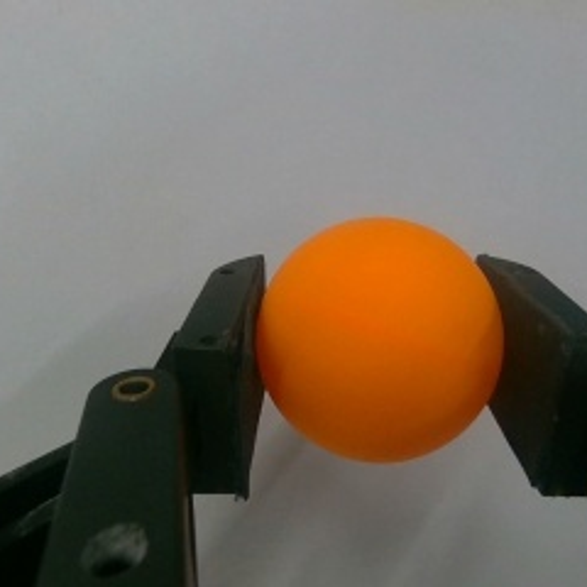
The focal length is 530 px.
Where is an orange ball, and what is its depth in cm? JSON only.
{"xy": [377, 319], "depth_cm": 8.2}
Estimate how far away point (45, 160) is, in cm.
16.4
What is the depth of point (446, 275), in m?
0.09
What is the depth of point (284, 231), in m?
0.16
